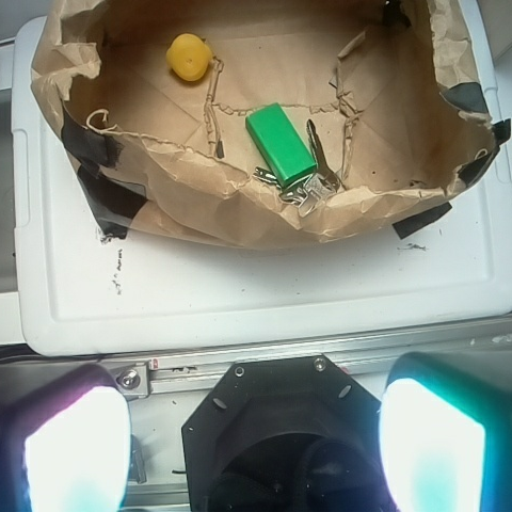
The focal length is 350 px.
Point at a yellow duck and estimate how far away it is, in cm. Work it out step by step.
Position in the image: (188, 57)
Opposite edges: (170, 46), (208, 69)
Size in the image = sqrt((208 - 170)^2 + (69 - 46)^2) = 44 px
True size: about 3.4 cm
Distance = focal length * true size / size in the image = 350 * 3.4 / 44 = 27.0 cm
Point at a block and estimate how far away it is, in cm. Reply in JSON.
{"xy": [282, 148], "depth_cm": 26.7}
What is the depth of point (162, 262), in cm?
28.4
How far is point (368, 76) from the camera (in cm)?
27.8
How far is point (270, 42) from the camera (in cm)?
28.7
